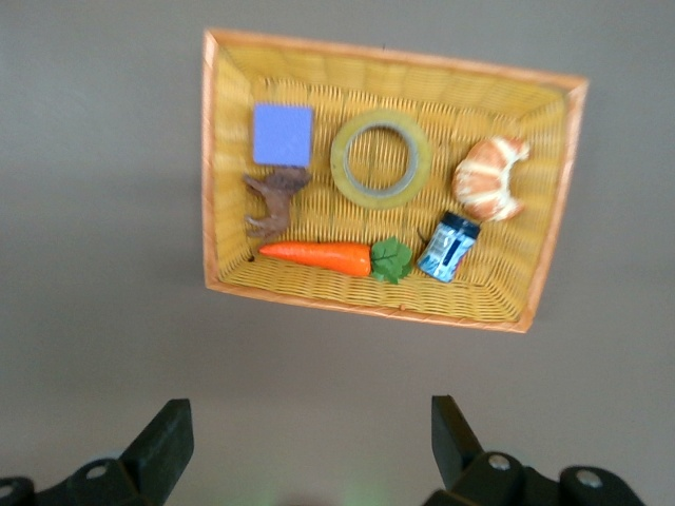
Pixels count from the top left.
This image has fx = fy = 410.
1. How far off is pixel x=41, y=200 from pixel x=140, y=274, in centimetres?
It comes to 15.6 centimetres.
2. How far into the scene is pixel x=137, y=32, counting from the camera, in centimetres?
Roughly 47.1 centimetres from the viewpoint.
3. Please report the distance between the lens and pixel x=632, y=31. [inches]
Estimated at 17.6 inches.
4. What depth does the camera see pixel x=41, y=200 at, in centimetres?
Maybe 52.8 centimetres.
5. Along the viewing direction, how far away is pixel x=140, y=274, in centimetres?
Pixel x=140, y=274 sits about 54.9 centimetres away.
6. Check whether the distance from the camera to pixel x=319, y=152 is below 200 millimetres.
no
